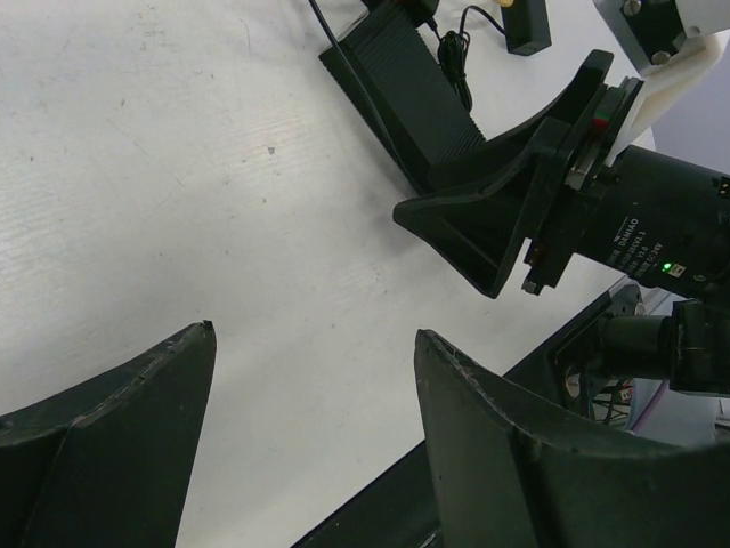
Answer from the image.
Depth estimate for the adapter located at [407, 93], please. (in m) around 0.331 m
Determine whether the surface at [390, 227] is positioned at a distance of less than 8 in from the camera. no
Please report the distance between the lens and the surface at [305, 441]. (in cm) around 29.4 cm
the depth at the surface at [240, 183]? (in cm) around 27.8 cm
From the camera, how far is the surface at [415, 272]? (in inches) around 14.3 in
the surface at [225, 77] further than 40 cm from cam no
